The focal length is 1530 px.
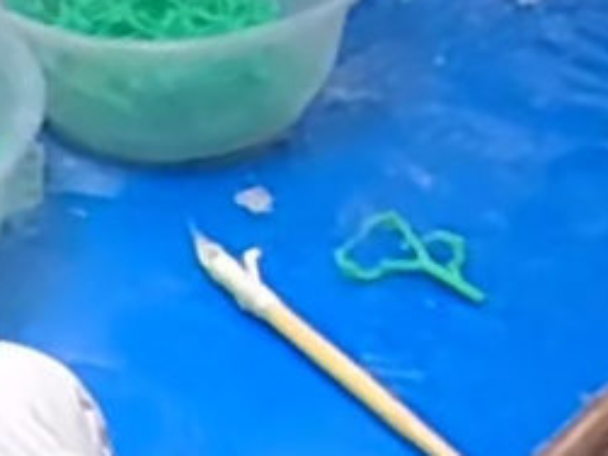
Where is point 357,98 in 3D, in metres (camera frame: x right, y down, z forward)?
(0.017, -0.043, 0.517)

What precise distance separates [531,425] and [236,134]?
5.18 inches

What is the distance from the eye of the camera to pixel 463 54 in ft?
1.767

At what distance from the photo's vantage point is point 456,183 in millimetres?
478

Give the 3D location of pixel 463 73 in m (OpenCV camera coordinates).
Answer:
(0.053, -0.052, 0.530)

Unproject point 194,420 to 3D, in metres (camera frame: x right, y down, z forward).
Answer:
(-0.028, 0.050, 0.398)

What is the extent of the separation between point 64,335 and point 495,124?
0.536ft

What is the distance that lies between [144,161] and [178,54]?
0.150 feet

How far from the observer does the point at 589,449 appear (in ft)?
1.363

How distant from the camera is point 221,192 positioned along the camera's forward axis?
475mm

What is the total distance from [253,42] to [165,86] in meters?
0.029

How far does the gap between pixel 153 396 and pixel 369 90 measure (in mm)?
159

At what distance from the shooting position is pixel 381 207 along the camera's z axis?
46.6 centimetres

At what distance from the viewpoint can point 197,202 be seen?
18.46 inches

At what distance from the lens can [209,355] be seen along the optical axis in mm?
417

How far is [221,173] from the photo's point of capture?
484 millimetres

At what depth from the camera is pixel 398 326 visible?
42.7 cm
